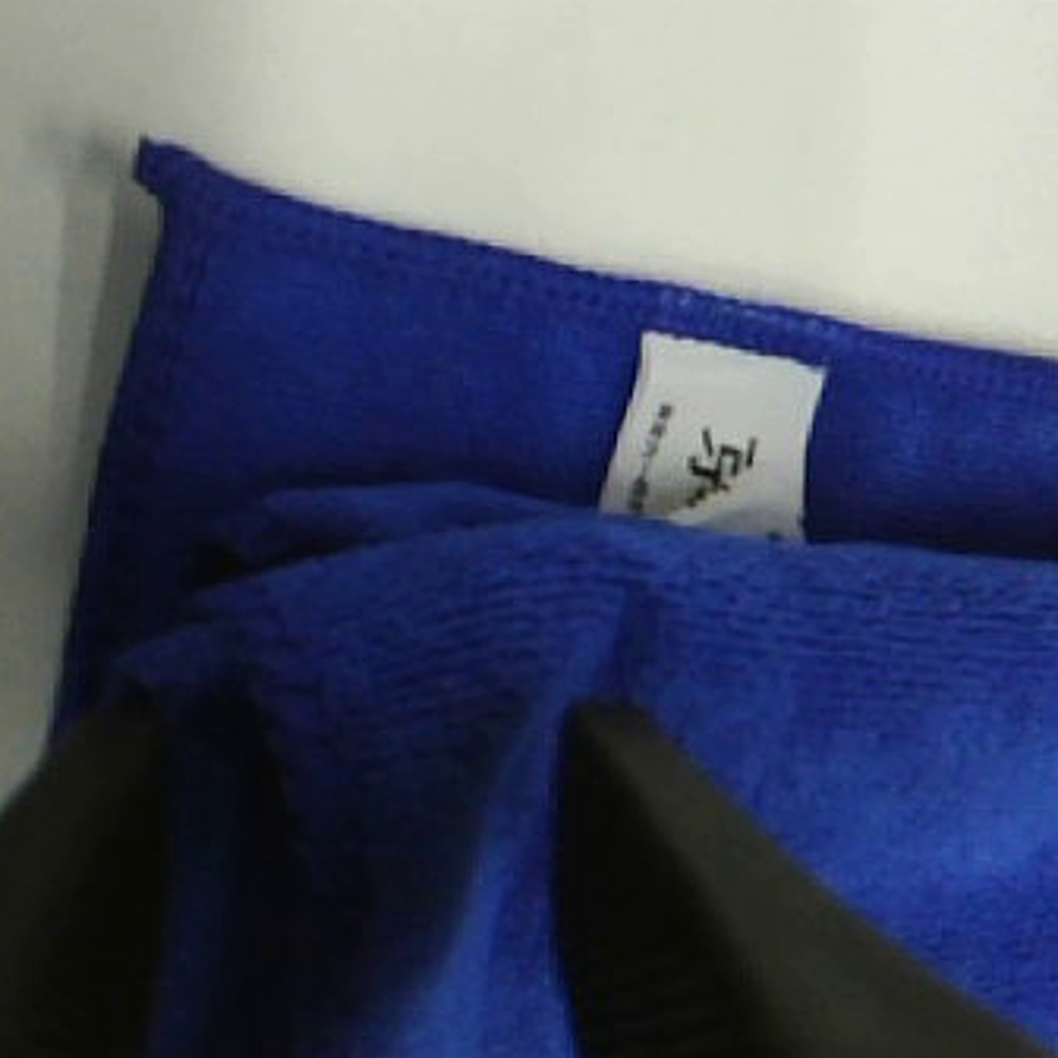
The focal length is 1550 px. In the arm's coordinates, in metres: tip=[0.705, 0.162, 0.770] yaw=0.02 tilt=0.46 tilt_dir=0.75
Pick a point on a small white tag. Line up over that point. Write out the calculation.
Small white tag: pixel (725, 436)
Going straight down, the gripper lands at: (355, 821)
Error right in the image ~ 0.056 m
Error up in the image ~ 0.027 m
Image right, in the arm's axes = (cos(yaw), sin(yaw)) = (cos(0.02), sin(0.02)) = (1.000, 0.020)
Image up, in the arm's axes = (-sin(yaw), cos(yaw)) = (-0.020, 1.000)
Move = error right * image right + error up * image up = 0.056 * (1.000, 0.020) + 0.027 * (-0.020, 1.000) = (0.055, 0.028) m
New position = tip + move = (0.705, 0.162) + (0.055, 0.028) = (0.760, 0.190) m
Length of the move = sqrt(0.055**2 + 0.028**2) = 0.062 m
Lined up already (within 0.02 m)? 0.062 >= 0.02, so no
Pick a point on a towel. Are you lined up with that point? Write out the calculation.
Towel: pixel (993, 766)
Going straight down, the gripper lands at: (355, 821)
Error right in the image ~ 0.077 m
Error up in the image ~ -0.007 m (measured parallel to the ground, though from here the point appears above the landing spot)
Image right, in the arm's axes = (cos(yaw), sin(yaw)) = (cos(0.02), sin(0.02)) = (1.000, 0.020)
Image up, in the arm's axes = (-sin(yaw), cos(yaw)) = (-0.020, 1.000)
Move = error right * image right + error up * image up = 0.077 * (1.000, 0.020) + (-0.007) * (-0.020, 1.000) = (0.077, -0.005) m
New position = tip + move = (0.705, 0.162) + (0.077, -0.005) = (0.782, 0.157) m
Length of the move = sqrt(0.077**2 + (-0.005)**2) = 0.077 m
Lined up (within 0.02 m)? 0.077 >= 0.02, so no
